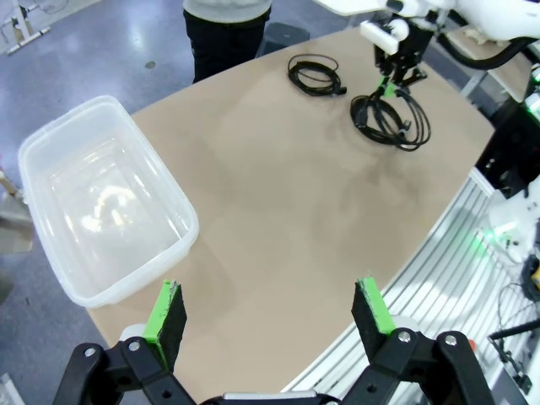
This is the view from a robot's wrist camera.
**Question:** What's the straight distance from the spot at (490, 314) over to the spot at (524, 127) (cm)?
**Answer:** Roughly 143.0 cm.

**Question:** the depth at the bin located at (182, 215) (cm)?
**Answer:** Roughly 44.3 cm.

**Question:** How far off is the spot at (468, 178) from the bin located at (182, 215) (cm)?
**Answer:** Roughly 93.5 cm.

